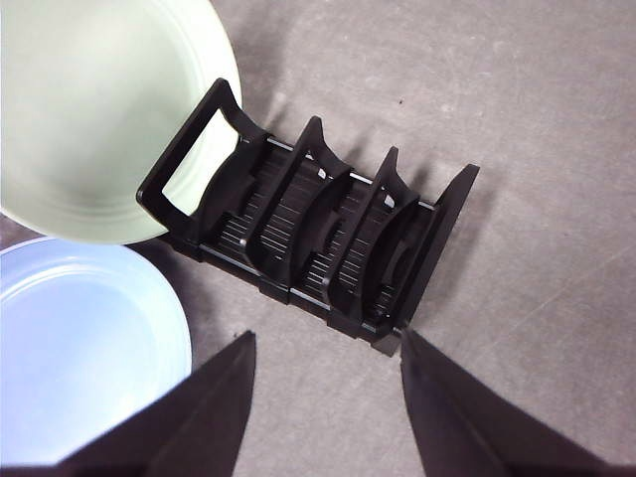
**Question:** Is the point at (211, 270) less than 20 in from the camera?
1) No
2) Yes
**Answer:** 2) Yes

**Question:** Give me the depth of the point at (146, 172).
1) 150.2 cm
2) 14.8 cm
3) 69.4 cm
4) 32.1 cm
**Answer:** 4) 32.1 cm

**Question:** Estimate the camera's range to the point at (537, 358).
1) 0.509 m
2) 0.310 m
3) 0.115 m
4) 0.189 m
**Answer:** 2) 0.310 m

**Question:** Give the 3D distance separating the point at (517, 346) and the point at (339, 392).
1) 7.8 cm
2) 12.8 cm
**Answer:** 2) 12.8 cm

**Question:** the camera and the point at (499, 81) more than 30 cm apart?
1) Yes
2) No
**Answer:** 1) Yes

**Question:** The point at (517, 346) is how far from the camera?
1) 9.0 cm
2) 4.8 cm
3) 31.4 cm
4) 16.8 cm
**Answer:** 3) 31.4 cm

